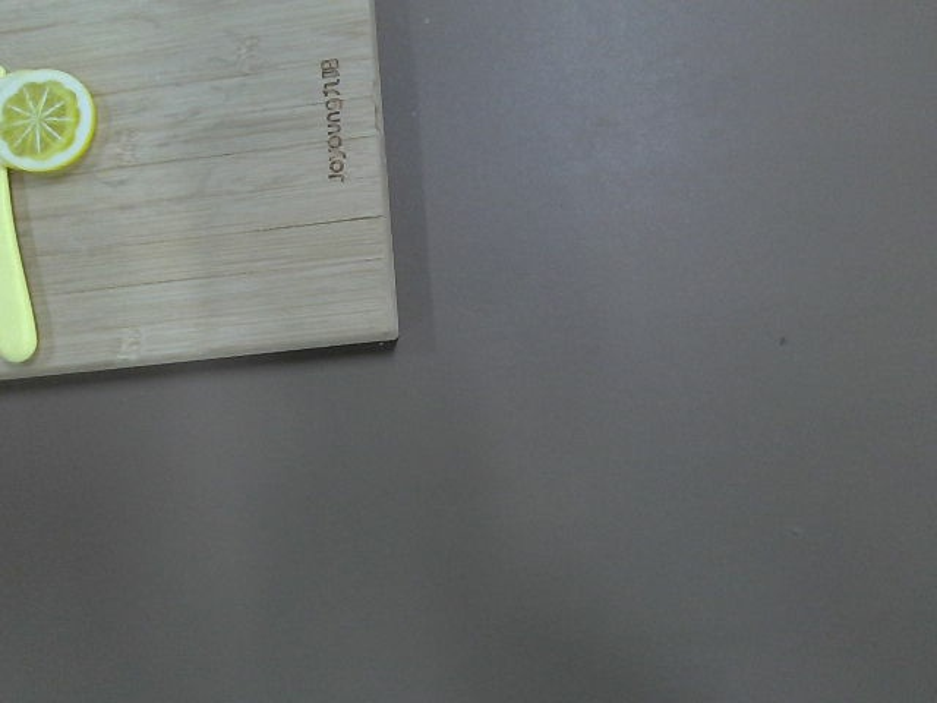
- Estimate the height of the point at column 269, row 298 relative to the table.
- Relative to the table, the height of the point at column 269, row 298 is 16 mm.
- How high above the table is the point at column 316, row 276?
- The point at column 316, row 276 is 16 mm above the table.
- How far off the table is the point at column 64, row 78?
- The point at column 64, row 78 is 25 mm above the table.
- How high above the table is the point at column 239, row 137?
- Measured up from the table, the point at column 239, row 137 is at 16 mm.
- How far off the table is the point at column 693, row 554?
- Relative to the table, the height of the point at column 693, row 554 is 0 mm.
